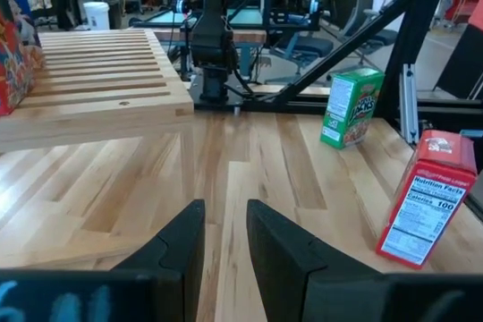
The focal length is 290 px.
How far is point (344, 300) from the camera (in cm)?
4.7
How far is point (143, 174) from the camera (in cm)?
43.7
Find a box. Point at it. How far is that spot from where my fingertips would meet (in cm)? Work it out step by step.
Where the fingertips would meet: at (230, 214), depth ~ 11.0 cm
Box: at (440, 173), depth ~ 24.1 cm
Ahead = object depth - fingertip depth = 24.1 - 11.0 = 13.1 cm
Right of the fingertips ~ 18.9 cm
Down from the fingertips ~ -1.0 cm
Total distance = sqrt(ahead**2 + right**2 + down**2) = sqrt(13.1**2 + 18.9**2 + (-1.0)**2) = 23.0 cm
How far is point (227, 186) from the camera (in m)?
0.41
